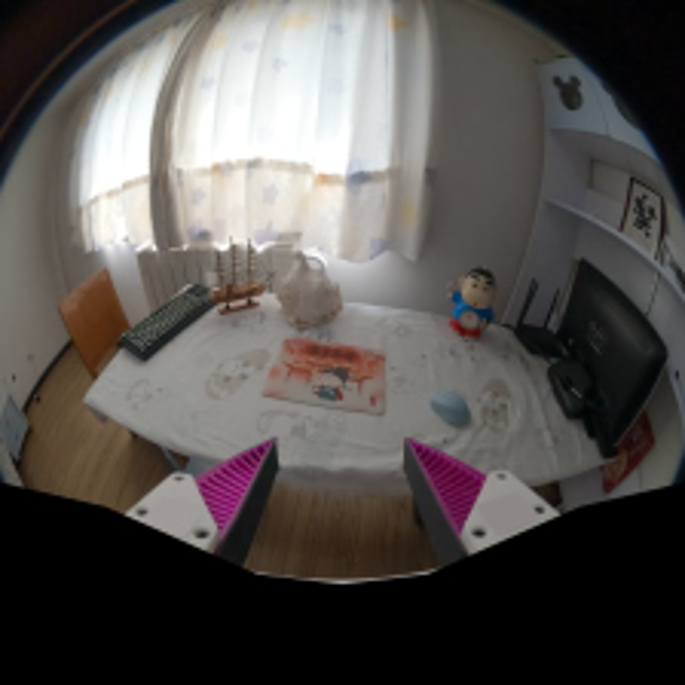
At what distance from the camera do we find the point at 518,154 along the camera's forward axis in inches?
25.39

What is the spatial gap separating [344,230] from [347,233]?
18 mm

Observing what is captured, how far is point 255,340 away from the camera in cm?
67.8

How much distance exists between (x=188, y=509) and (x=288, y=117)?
1047 millimetres

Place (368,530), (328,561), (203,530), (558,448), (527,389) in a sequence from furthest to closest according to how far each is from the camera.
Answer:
(368,530), (328,561), (527,389), (558,448), (203,530)

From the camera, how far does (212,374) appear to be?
56.4cm

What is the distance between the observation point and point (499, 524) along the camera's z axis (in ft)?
0.199

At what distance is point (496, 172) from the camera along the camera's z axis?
721 mm

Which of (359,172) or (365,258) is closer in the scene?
(359,172)

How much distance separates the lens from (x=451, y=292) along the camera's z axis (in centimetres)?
77.9

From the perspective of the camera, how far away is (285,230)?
0.979m

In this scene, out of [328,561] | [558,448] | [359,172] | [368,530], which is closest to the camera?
[558,448]

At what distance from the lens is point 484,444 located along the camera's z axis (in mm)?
480

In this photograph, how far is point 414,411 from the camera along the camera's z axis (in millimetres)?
548

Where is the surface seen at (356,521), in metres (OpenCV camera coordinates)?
(0.059, 0.784, 0.972)

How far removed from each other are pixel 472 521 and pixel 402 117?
102.2 centimetres

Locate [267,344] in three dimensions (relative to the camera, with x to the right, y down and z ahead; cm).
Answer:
(-19.4, 0.7, 67.3)

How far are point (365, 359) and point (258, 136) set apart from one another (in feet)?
2.703

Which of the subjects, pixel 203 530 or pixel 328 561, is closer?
pixel 203 530

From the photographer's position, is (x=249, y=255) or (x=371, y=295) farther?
(x=371, y=295)

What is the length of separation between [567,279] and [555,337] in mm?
349

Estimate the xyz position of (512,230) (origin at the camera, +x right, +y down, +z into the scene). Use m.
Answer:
(0.675, -0.440, 0.840)

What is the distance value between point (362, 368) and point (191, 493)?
572mm
